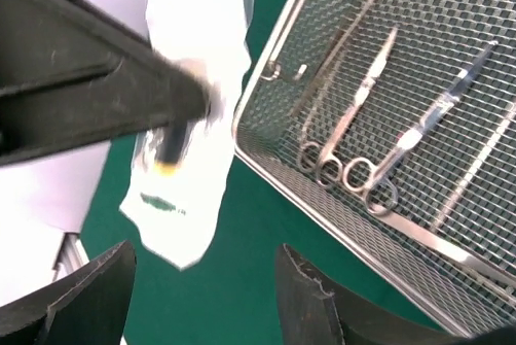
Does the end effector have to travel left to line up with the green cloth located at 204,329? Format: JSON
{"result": true}
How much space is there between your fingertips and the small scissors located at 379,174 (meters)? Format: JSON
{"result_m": 0.206}
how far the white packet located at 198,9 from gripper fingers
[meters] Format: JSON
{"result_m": 0.085}
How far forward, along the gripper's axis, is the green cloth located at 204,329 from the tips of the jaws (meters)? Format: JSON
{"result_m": 0.099}
